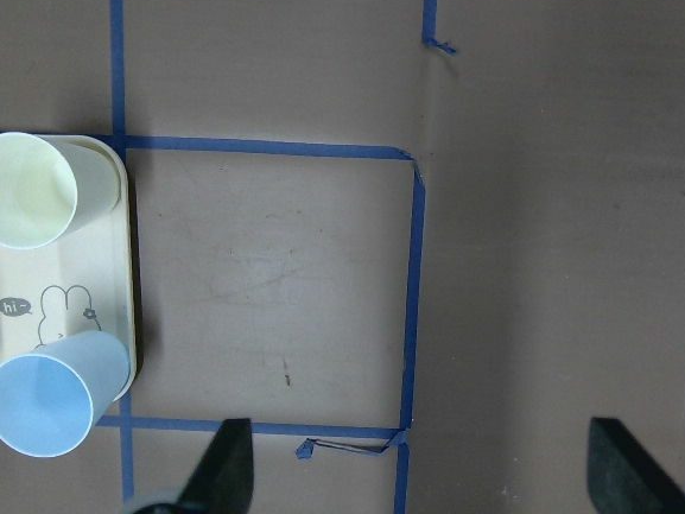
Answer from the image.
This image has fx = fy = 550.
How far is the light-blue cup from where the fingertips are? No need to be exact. About 399 mm.
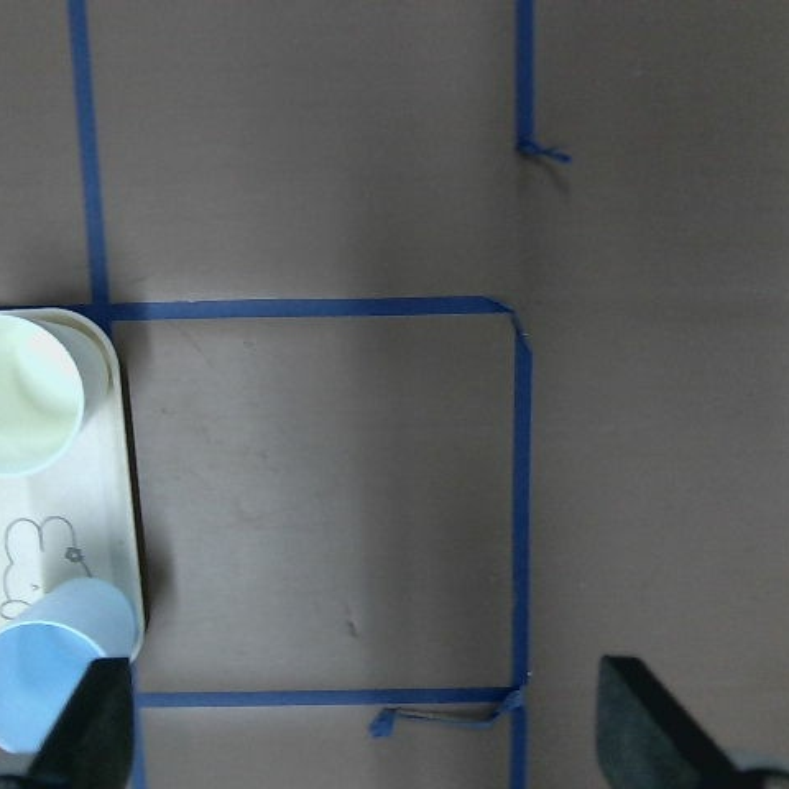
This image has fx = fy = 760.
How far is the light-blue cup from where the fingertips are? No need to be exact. About 328 mm.
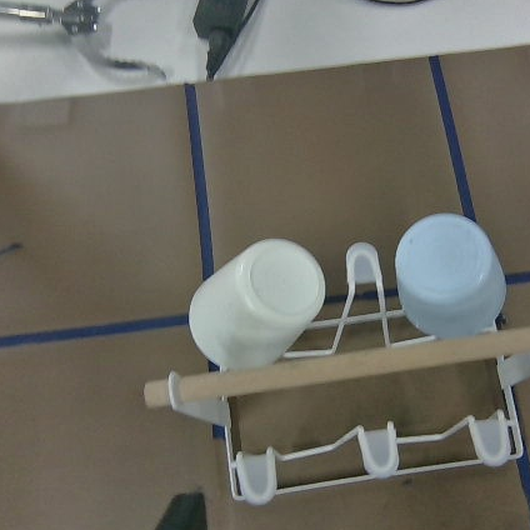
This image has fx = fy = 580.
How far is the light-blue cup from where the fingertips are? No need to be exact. About 208 mm.
